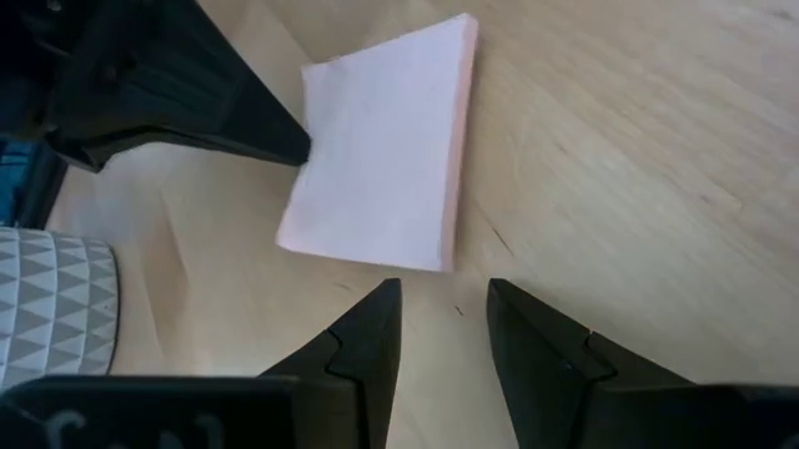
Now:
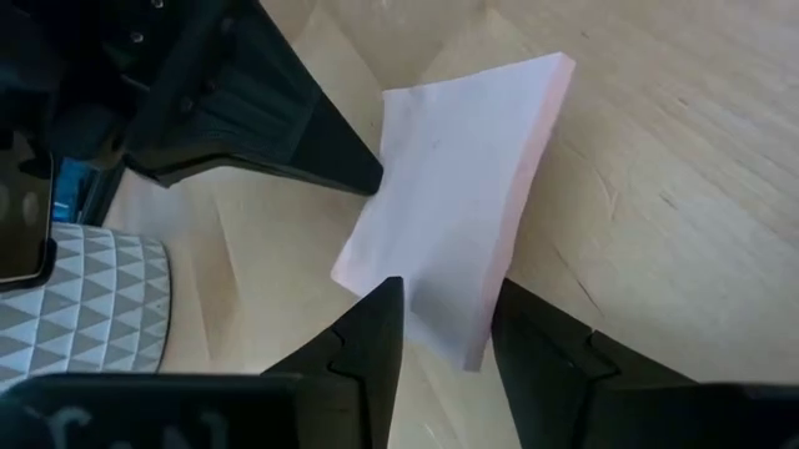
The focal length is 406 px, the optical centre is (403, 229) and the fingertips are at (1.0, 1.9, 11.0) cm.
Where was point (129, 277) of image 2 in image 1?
[71, 278]
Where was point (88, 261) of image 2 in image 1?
[24, 263]
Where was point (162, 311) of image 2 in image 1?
[110, 312]
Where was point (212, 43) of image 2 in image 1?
[134, 13]
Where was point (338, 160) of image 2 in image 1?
[266, 130]
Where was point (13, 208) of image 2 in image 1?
out of view
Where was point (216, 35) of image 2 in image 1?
[138, 7]
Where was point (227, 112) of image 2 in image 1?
[154, 86]
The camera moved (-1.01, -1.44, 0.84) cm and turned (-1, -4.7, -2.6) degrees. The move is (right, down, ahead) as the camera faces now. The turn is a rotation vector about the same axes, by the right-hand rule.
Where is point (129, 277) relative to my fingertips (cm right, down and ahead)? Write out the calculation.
Same point in image 1: (71, 278)
Lens distortion: small
With the camera's turn undone = (71, 278) rotated by (1, 4.7, 2.6) degrees = (122, 255)
Parallax in y = 255 - 277 = -22 px
Pixels from centre = 255 - 229 = 26 px
Depth = (focal length × move down - pixels from centre × move ahead) / parallax = (406 × (-1.44) - 26 × 0.84) / (-22) = (-584.64 - 21.84) / (-22) = -606.48 / (-22) = 27.6 cm
Right of the camera ≈ -18.9 cm
Down from the camera ≈ 3.3 cm
From the fingertips = (right, down, depth) - fingertips = (-18.9, 3.3, 27.6) - (1.0, 1.9, 11.0) = (-19.9, 1.4, 16.6) cm
Between the fingers? no
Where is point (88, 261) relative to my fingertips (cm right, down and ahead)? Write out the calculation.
Same point in image 1: (24, 263)
Lens distortion: small
With the camera's turn undone = (24, 263) rotated by (1, 4.7, 2.6) degrees = (81, 238)
Parallax in y = 238 - 261 = -23 px
Pixels from centre = 238 - 229 = 9 px
Depth = (focal length × move down - pixels from centre × move ahead) / parallax = (406 × (-1.44) - 9 × 0.84) / (-23) = (-584.64 - 7.56) / (-23) = -592.2 / (-23) = 25.7 cm
Right of the camera ≈ -20.2 cm
Down from the camera ≈ 2.1 cm
From the fingertips = (right, down, depth) - fingertips = (-20.2, 2.1, 25.7) - (1.0, 1.9, 11.0) = (-21.2, 0.2, 14.7) cm
Between the fingers? no
